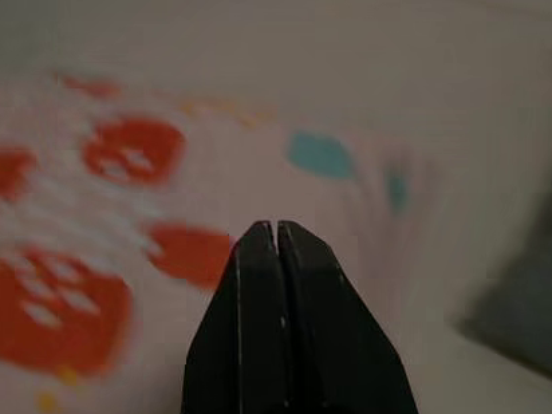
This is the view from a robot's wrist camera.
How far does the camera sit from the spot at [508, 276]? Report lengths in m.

0.480 m

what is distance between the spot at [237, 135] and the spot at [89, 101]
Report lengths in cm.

11.6 cm

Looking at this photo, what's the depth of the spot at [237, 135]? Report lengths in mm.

385 mm

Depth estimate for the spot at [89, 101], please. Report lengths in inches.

15.4 in

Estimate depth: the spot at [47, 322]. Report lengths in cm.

28.0 cm

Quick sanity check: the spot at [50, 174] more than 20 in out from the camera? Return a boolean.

False

